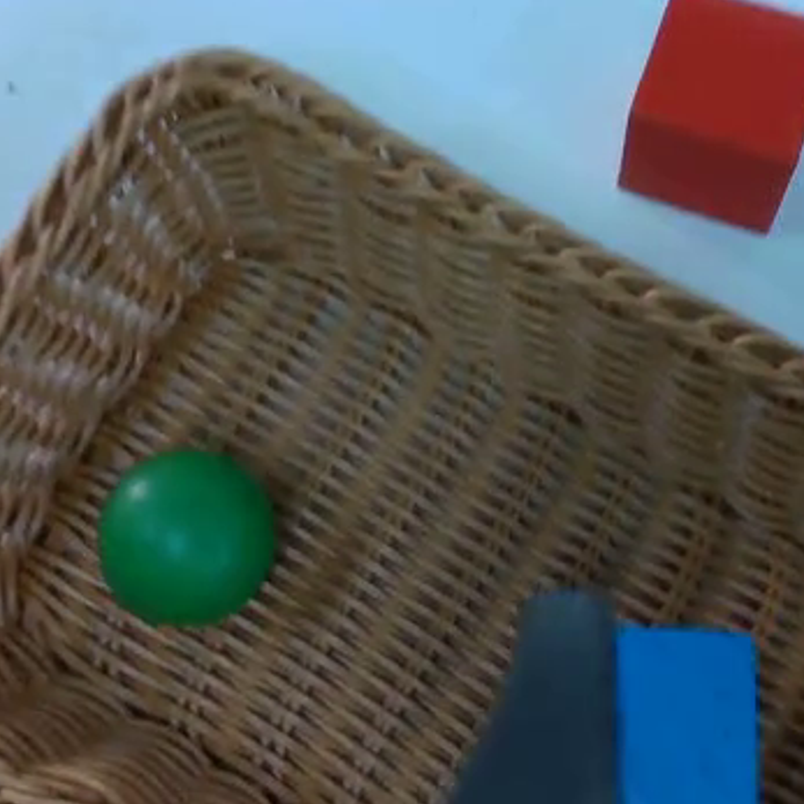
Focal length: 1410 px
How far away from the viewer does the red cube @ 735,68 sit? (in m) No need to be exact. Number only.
0.40

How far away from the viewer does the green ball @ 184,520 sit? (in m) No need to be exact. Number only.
0.36

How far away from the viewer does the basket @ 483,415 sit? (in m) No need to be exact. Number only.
0.40

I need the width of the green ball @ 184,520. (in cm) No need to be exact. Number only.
4

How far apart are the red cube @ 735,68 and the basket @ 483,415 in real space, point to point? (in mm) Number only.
122

